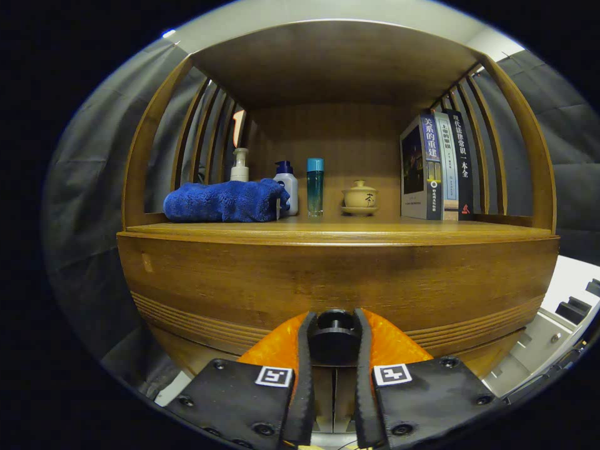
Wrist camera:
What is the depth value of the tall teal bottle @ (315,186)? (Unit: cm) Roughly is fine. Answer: about 46 cm
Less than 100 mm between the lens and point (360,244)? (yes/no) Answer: no
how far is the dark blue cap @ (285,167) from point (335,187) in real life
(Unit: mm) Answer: about 148 mm
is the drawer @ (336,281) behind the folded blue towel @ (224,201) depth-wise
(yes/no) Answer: no
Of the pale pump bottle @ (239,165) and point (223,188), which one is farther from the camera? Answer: the pale pump bottle @ (239,165)
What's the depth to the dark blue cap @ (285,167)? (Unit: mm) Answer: about 468 mm
